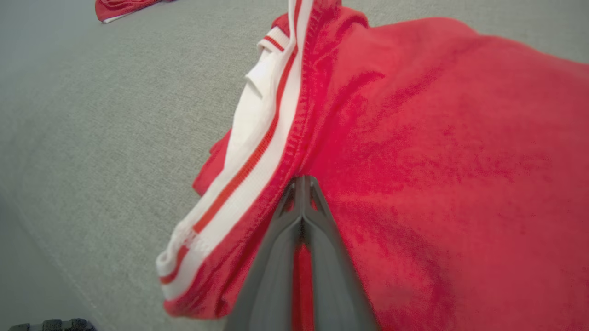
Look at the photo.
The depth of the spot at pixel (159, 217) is 0.131 m.
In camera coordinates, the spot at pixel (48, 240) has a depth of 0.132 m.
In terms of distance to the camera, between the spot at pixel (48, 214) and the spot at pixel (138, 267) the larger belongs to the spot at pixel (48, 214).
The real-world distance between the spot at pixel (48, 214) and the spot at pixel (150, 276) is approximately 0.089 m.
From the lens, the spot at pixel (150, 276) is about 0.116 m away.
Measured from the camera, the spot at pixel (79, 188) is 0.139 m away.
